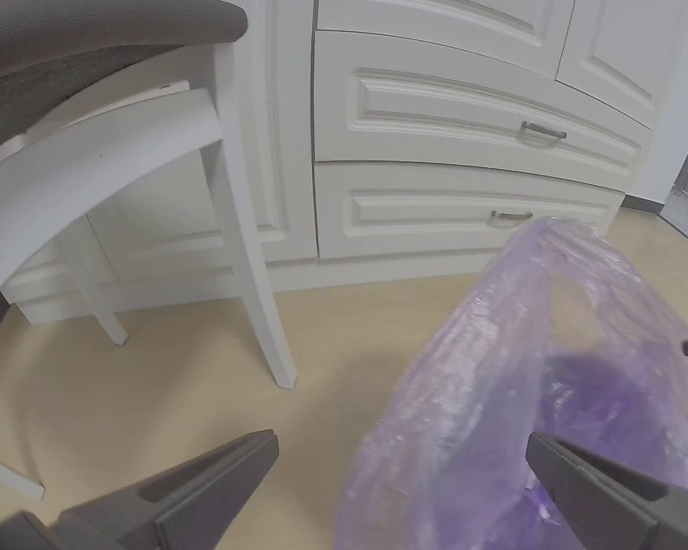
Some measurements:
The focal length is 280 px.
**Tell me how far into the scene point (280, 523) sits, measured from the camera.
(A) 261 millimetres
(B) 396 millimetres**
(A)

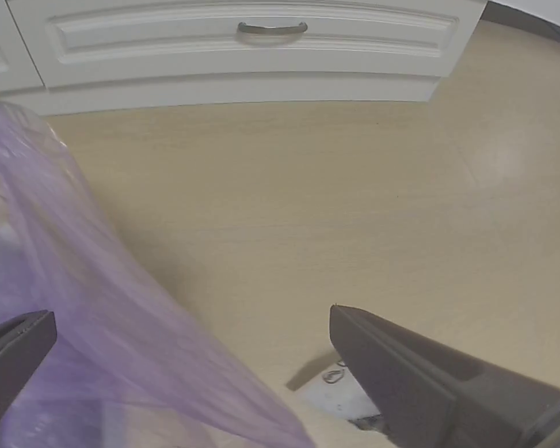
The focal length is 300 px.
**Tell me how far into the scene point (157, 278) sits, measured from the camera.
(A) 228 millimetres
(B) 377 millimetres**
(B)

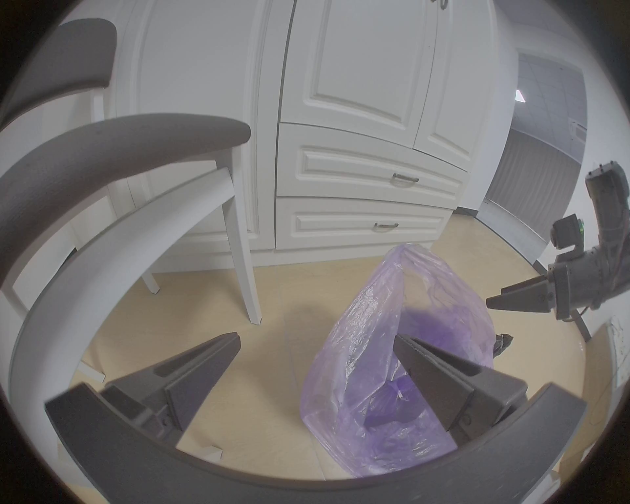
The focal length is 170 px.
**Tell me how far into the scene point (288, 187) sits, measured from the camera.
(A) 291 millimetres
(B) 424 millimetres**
(B)

